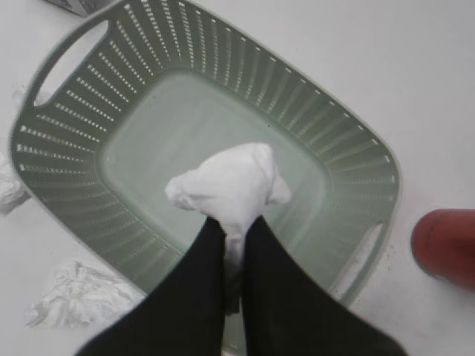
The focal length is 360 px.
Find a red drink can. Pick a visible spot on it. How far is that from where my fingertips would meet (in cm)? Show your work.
Where the fingertips would meet: at (235, 240), depth ≈ 12.1 cm
Red drink can: at (445, 245), depth ≈ 24.0 cm
Ahead = object depth - fingertip depth = 24.0 - 12.1 = 11.9 cm
Right of the fingertips ≈ 13.6 cm
Down from the fingertips ≈ 2.7 cm
Distance = sqrt(ahead^2 + right^2 + down^2) = sqrt(11.9^2 + 13.6^2 + 2.7^2) = 18.3 cm
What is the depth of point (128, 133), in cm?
30.1
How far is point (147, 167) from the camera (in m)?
0.30
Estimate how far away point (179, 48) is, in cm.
28.5
